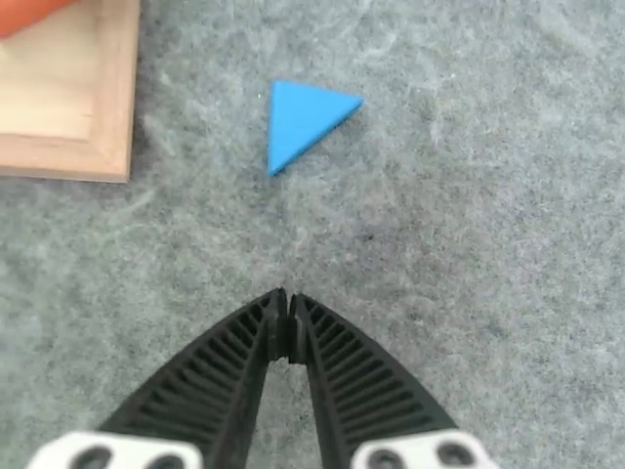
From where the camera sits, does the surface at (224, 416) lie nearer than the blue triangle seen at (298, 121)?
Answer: Yes.
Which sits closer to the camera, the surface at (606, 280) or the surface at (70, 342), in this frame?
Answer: surface at (70, 342)
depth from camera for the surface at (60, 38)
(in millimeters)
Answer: 148
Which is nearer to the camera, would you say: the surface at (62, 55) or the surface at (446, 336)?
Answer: surface at (62, 55)
